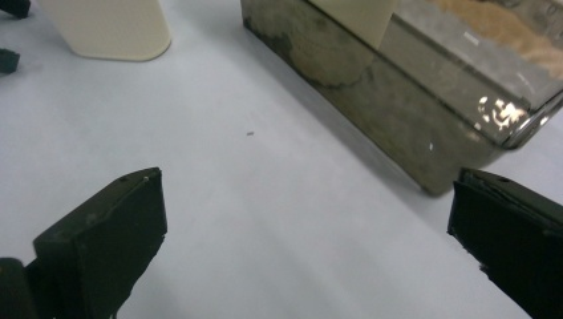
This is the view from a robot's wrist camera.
Q: What is the depth separation between the surface at (x=414, y=154) and the surface at (x=260, y=121), the farther of the two? Use centimeters.
A: Approximately 4.5 cm.
Q: Depth check: which is nearer the camera, the surface at (x=102, y=239) or the surface at (x=462, y=295)?
A: The surface at (x=102, y=239), it seems.
Q: What is the depth value of the surface at (x=113, y=41)? Use centimeters.
A: 26.2 cm, roughly.
Q: Depth check: which is nearer the camera, the surface at (x=28, y=29) or the surface at (x=450, y=133)?
A: The surface at (x=450, y=133) is closer.
Q: In the actual world, the surface at (x=113, y=41) is how far from the surface at (x=414, y=154)? Use centimeters.
A: Roughly 27.4 cm in a straight line.
